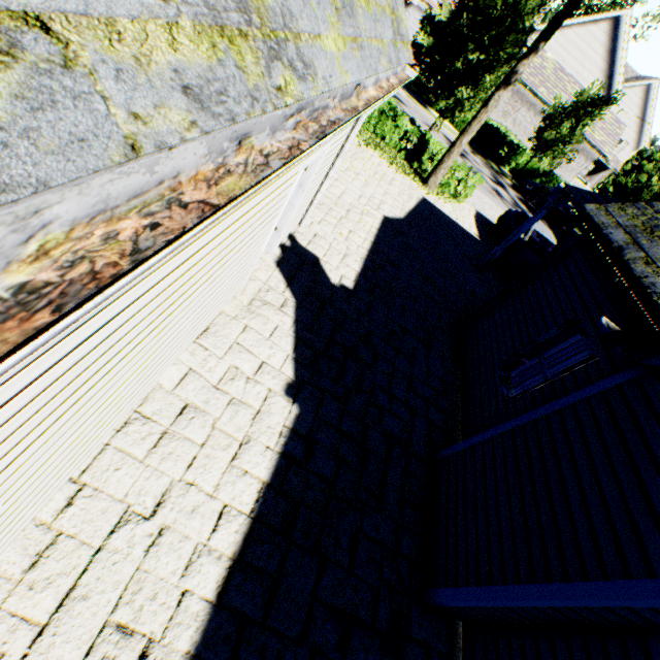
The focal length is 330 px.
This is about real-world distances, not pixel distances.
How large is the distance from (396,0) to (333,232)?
4.13 m

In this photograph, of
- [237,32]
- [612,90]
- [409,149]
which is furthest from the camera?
[612,90]

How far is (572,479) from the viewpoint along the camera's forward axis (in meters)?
3.41

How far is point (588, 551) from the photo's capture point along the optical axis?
2947mm

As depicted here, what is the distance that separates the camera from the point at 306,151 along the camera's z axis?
1.74m

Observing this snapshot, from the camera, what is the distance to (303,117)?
212 cm

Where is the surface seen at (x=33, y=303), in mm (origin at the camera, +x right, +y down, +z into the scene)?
(-662, -59, 737)

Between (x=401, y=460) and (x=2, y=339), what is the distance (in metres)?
5.23

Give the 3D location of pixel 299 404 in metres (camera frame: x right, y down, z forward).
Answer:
(-0.44, 1.09, 4.80)

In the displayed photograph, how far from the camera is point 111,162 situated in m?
0.80

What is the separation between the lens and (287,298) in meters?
5.93

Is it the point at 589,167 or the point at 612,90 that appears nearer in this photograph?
the point at 612,90

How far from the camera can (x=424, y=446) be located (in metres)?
5.57

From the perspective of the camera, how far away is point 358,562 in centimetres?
396

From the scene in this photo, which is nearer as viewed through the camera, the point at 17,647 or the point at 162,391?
the point at 17,647

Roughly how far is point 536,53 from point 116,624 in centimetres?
1663

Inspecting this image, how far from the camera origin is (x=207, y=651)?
9.51 ft

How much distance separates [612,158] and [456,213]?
43.9 m

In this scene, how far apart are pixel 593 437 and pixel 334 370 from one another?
11.2 feet

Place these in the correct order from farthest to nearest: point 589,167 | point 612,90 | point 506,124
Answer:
1. point 589,167
2. point 612,90
3. point 506,124

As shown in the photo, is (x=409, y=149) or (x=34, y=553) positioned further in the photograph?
(x=409, y=149)

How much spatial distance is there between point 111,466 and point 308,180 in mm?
4640

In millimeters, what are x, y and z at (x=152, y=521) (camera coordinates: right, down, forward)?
(-1732, 1862, 3213)
